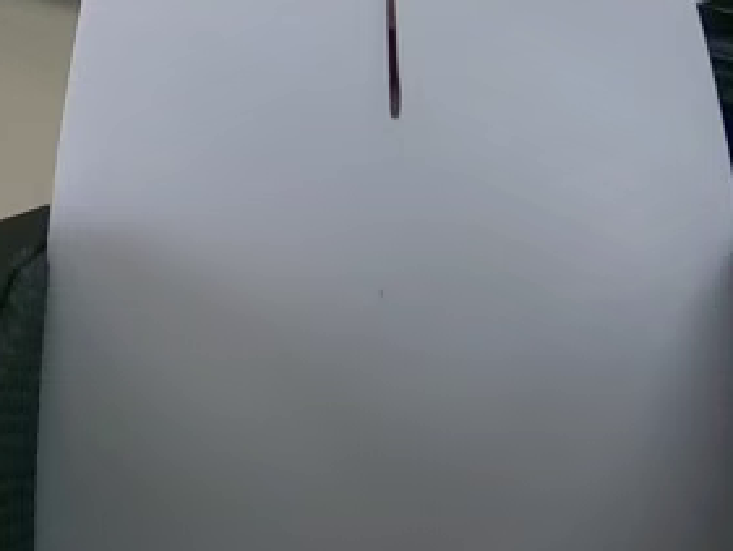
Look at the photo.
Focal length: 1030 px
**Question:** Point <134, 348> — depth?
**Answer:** 0.08 metres

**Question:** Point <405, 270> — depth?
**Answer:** 0.08 metres

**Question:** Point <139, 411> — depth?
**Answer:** 0.07 metres

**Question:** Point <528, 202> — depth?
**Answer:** 0.08 metres

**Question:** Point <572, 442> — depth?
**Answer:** 0.08 metres

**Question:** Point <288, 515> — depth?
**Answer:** 0.07 metres

